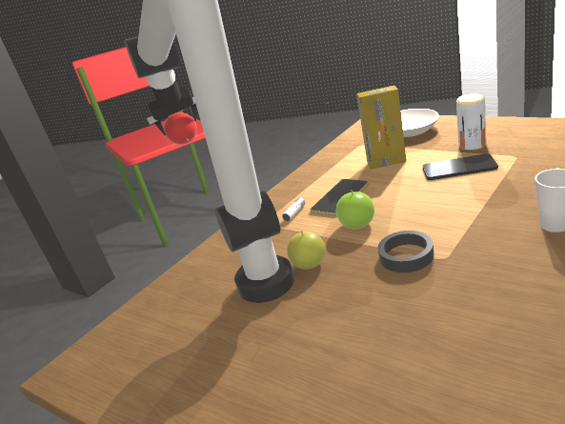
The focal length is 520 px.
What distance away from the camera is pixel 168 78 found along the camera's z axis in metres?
1.141

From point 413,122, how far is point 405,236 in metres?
0.614

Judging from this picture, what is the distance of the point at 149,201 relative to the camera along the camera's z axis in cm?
242.6

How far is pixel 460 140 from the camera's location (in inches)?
48.79

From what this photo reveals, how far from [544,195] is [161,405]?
69.1cm

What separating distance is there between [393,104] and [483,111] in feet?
0.703

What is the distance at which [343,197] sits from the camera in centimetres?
101.8

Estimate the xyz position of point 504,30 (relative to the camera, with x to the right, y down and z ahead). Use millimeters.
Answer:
(1007, -827, 2296)

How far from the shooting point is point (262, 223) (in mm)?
841

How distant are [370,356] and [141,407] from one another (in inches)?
13.02

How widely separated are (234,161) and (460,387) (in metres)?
0.437

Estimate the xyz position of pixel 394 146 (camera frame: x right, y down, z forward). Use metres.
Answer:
(0.271, -0.159, 1.237)

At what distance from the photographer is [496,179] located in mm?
1081

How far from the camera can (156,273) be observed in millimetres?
2343

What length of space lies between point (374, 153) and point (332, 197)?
6.96 inches

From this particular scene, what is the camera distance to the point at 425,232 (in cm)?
96.9

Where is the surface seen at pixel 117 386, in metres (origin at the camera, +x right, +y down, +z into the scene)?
(-0.246, 0.261, 0.798)

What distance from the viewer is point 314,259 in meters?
0.920
